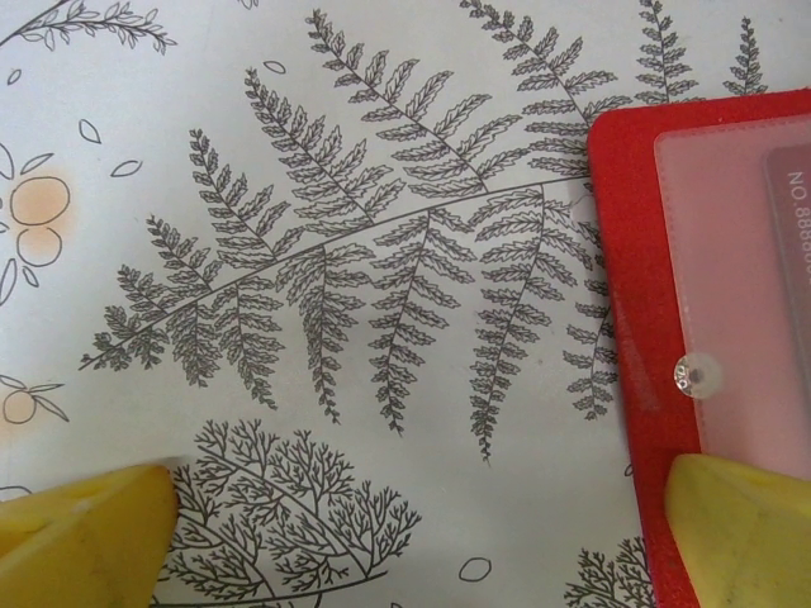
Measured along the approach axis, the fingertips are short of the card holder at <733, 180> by 29 mm.
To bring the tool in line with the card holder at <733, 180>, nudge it right.
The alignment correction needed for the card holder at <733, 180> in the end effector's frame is 62 mm right and 52 mm up.
